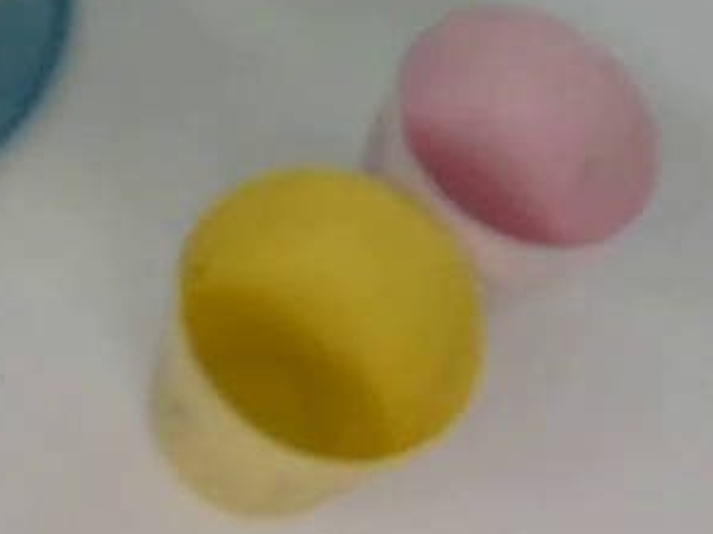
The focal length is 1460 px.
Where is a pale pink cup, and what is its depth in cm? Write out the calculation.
Position in the image: (511, 129)
Edges: (418, 38), (605, 236)
Size in pixels = √((605 - 418)² + (236 - 38)²) = 272 px
True size ≈ 7.6 cm
Depth = focal length × true size / size in pixels = 1460 × 7.6 / 272 = 40.8 cm
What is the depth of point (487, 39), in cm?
42.9
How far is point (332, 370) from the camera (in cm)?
41.2
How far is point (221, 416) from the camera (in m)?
0.33
